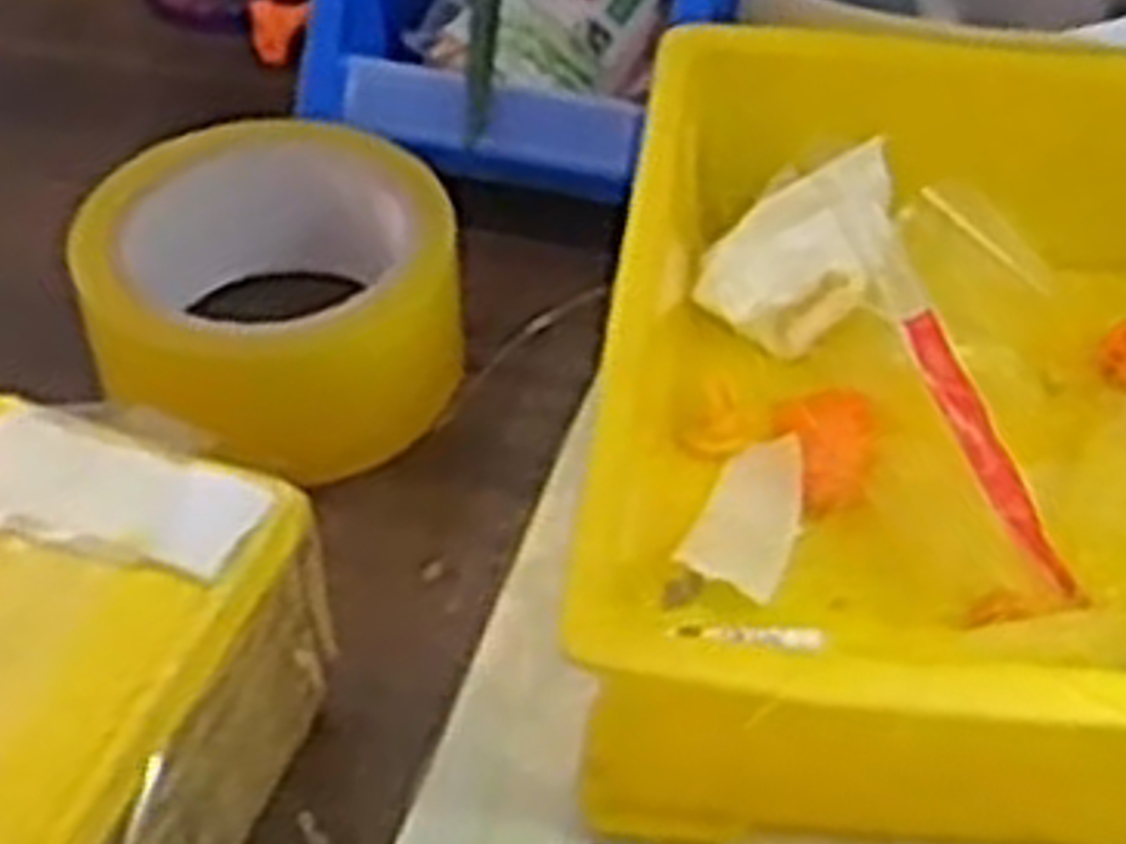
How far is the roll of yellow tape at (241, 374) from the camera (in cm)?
58.8
